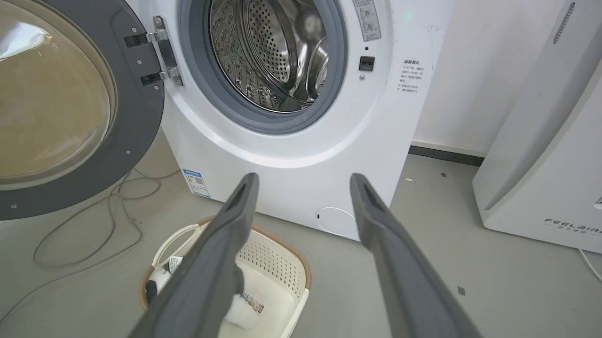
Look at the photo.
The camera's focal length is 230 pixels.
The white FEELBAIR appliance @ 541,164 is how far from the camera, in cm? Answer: 48.8 centimetres
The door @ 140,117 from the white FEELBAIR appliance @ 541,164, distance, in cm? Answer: 88.1 centimetres
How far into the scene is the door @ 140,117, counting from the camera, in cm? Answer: 48.6 centimetres
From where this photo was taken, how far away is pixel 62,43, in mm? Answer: 350 millimetres
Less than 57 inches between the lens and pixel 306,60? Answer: Yes
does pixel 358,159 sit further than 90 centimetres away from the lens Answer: No
